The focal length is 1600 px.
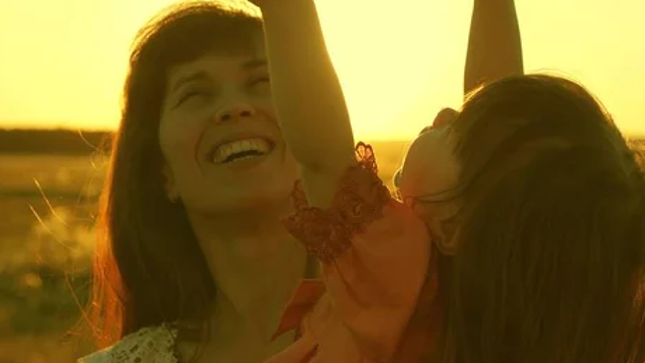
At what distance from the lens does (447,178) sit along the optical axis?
94.3 inches

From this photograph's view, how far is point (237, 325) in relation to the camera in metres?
3.56

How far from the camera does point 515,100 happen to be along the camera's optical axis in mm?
2386

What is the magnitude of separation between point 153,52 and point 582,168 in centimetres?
143

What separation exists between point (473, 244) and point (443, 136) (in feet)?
0.58

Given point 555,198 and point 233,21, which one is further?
point 233,21

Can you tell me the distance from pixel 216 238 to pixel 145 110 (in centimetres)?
33

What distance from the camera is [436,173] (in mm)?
2412

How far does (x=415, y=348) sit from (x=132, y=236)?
4.20ft

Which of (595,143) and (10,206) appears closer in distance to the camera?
(595,143)

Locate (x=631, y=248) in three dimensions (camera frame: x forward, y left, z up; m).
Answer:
(2.43, -0.47, -0.10)

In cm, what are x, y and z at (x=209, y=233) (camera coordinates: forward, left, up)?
(358, 25, -12)

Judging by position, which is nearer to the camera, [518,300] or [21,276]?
[518,300]

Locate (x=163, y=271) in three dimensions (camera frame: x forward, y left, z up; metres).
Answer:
(3.64, 0.36, -0.20)

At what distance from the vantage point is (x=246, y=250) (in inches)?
139

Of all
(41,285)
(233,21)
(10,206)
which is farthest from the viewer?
(10,206)

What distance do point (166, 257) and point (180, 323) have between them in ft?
0.50

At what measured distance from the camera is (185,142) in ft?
11.3

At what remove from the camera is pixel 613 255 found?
94.6 inches

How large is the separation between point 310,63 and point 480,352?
531mm

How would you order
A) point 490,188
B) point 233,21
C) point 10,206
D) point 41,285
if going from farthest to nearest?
point 10,206, point 41,285, point 233,21, point 490,188

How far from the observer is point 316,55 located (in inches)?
88.3

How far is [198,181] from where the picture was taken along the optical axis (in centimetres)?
344
